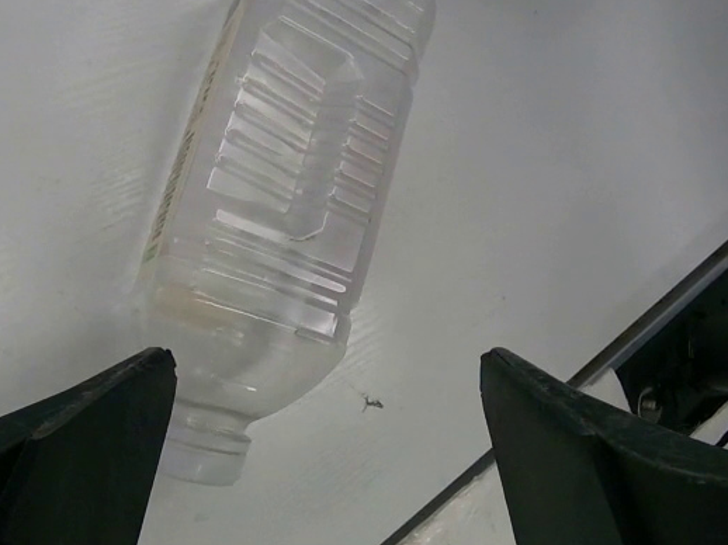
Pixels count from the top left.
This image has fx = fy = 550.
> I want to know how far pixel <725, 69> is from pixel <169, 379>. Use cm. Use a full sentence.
Going straight from pixel <725, 69> to pixel <169, 379> covers 58.6 centimetres.
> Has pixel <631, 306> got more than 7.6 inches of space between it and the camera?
Yep.
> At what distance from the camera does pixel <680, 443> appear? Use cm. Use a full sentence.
The estimated depth of pixel <680, 443> from the camera is 8.3 centimetres.
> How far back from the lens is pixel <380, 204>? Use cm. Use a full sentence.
Relative to the camera, pixel <380, 204> sits at a depth of 22.3 centimetres.
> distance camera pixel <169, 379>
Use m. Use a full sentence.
The distance from the camera to pixel <169, 379> is 0.145 metres.
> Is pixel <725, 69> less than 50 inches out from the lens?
Yep.
